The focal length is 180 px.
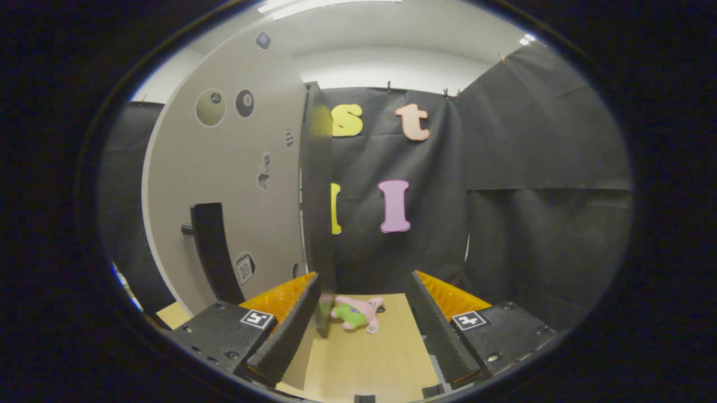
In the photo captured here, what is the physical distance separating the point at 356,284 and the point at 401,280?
269mm

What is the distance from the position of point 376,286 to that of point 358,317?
514 mm

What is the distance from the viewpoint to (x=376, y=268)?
1.00 metres

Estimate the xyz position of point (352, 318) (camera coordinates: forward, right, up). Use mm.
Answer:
(514, -38, -425)

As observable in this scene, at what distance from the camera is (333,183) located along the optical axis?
933 millimetres

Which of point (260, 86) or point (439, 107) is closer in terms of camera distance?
point (260, 86)

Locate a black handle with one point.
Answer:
(213,252)

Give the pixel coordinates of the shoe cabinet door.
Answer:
[236,184]

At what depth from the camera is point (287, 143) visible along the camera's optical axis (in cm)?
33.4

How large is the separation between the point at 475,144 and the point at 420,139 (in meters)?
0.31

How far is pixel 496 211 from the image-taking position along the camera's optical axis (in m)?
0.70

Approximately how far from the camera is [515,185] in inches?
21.46

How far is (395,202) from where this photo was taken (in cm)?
95.1

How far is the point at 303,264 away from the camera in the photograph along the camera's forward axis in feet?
1.38

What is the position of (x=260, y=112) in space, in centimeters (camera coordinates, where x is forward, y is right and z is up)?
(21.8, -16.5, 17.6)

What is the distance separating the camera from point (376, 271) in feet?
3.28

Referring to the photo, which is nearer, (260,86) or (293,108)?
(260,86)

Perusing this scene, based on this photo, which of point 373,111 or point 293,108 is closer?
point 293,108

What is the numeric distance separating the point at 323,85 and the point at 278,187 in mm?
1114
